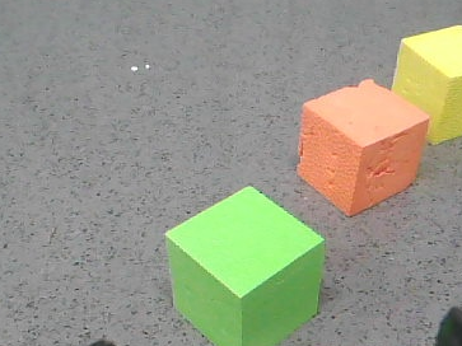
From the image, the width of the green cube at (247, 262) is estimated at 8.6 cm.
